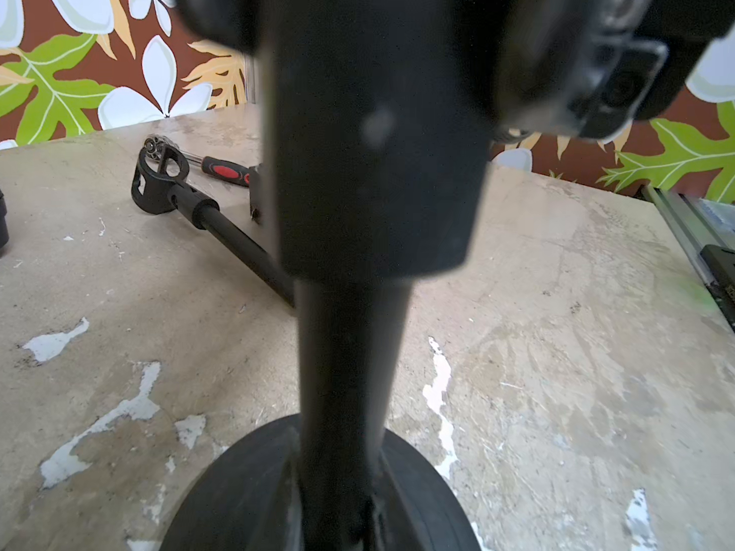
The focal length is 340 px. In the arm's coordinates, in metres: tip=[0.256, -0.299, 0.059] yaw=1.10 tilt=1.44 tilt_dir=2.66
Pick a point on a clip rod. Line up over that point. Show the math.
Clip rod: at (234, 240)
Spot straight below the gripper: (326, 549)
Gap right in the picture ≈ -0.071 m
Gap up in the picture ≈ 0.162 m
Picture right, in the arm's axes = (cos(yaw), sin(yaw)) = (cos(1.10), sin(1.10)) = (0.454, 0.891)
Picture up, in the arm's axes = (-sin(yaw), cos(yaw)) = (-0.891, 0.454)
Move = gap right × picture right + gap up × picture up = -0.071 × (0.454, 0.891) + 0.162 × (-0.891, 0.454) = (-0.177, 0.010) m
Target = tip + move = (0.256, -0.299) + (-0.177, 0.010) = (0.079, -0.289) m
Length of the move = √((-0.177)² + 0.010²) = 0.177 m
Lined up before moving (within 0.02 m)? 0.177 ≥ 0.02, so no
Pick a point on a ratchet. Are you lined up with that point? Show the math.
Ratchet: at (223, 167)
Spot straight below the gripper: (326, 549)
Gap right in the picture ≈ -0.120 m
Gap up in the picture ≈ 0.314 m
Picture right, in the arm's axes = (cos(yaw), sin(yaw)) = (cos(1.10), sin(1.10)) = (0.454, 0.891)
Picture up, in the arm's axes = (-sin(yaw), cos(yaw)) = (-0.891, 0.454)
Move = gap right × picture right + gap up × picture up = -0.120 × (0.454, 0.891) + 0.314 × (-0.891, 0.454) = (-0.334, 0.036) m
Target = tip + move = (0.256, -0.299) + (-0.334, 0.036) = (-0.078, -0.263) m
Length of the move = √((-0.334)² + 0.036²) = 0.336 m
Lined up (within 0.02 m)? 0.336 ≥ 0.02, so no
